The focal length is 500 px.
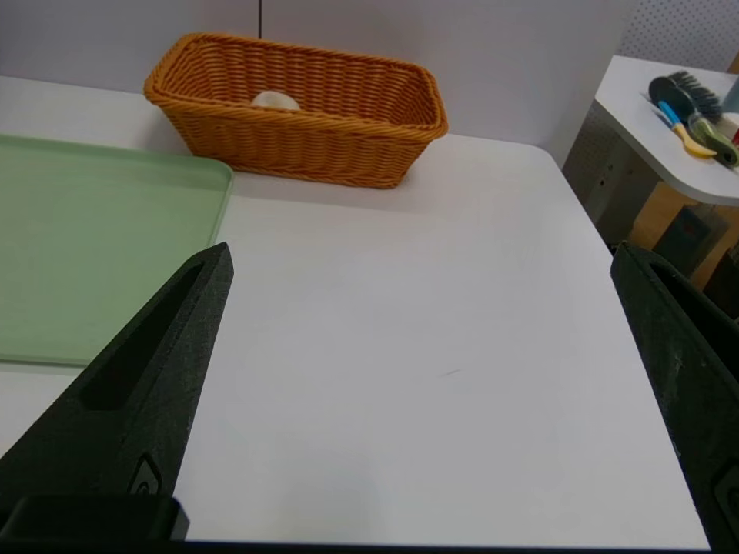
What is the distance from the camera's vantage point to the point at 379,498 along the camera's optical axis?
0.953ft

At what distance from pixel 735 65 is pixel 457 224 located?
131.0cm

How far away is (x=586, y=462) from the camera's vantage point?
32.8cm

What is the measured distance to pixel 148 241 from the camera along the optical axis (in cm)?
42.3

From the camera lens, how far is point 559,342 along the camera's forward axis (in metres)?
0.41

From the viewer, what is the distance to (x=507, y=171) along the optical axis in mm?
625

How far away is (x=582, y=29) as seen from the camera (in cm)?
60.1

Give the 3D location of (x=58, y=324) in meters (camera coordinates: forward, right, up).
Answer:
(0.348, -0.216, -0.033)

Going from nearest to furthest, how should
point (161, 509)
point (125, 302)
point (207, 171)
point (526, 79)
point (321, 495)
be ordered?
point (161, 509)
point (321, 495)
point (125, 302)
point (207, 171)
point (526, 79)

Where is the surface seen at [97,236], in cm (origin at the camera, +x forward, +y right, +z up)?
(41.8, -22.7, 3.4)

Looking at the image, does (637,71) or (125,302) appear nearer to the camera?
(125,302)

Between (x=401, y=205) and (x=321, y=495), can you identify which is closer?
(x=321, y=495)

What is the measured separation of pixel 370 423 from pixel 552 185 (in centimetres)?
41.9

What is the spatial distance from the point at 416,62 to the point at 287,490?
525 mm

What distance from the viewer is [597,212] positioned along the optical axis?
1.05 m

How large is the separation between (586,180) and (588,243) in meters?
0.68

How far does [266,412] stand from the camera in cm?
32.1
